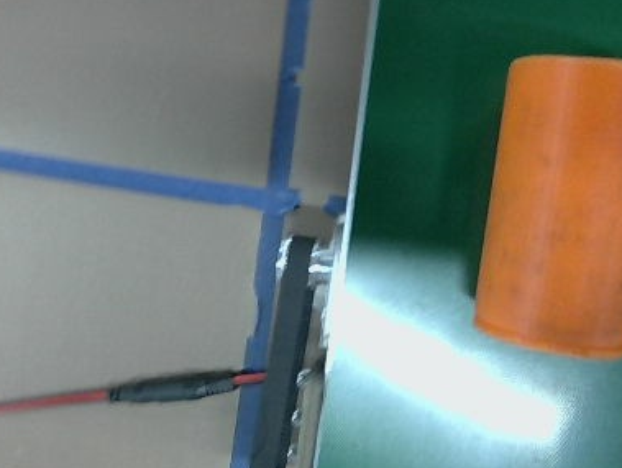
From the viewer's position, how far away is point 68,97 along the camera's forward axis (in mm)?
343

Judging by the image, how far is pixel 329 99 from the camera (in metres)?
0.323

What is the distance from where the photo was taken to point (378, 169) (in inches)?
9.85

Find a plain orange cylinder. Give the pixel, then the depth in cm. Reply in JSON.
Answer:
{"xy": [575, 204], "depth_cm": 21.6}

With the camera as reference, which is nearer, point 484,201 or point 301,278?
point 484,201

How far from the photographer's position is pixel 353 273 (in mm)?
255

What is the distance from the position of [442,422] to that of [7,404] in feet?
0.721

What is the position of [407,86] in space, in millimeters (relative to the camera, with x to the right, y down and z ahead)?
(31, -47, 246)

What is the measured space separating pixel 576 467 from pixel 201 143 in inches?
7.82

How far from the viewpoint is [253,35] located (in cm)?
32.5

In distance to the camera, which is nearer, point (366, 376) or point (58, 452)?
point (366, 376)

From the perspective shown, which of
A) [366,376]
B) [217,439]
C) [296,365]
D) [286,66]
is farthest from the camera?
[217,439]

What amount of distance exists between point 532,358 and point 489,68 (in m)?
0.095

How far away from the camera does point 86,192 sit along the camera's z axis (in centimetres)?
34.6

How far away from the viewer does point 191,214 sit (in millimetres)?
339

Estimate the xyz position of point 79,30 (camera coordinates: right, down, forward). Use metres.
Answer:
(-0.101, -0.089, 0.338)

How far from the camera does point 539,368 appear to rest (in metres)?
0.249

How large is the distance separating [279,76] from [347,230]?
0.328 feet
